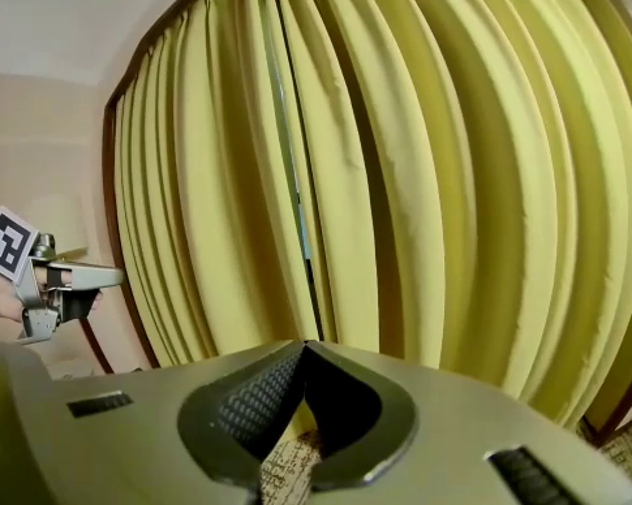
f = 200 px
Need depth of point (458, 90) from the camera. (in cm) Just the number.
37.2
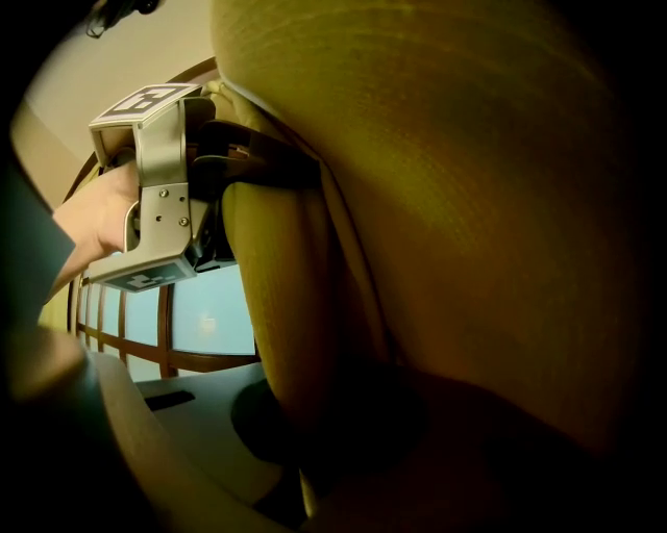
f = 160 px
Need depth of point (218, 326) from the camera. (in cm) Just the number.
25.3
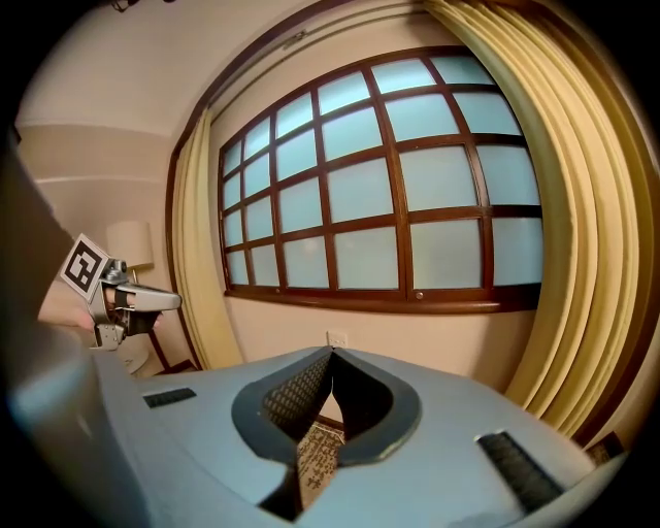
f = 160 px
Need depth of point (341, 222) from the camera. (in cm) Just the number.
58.8
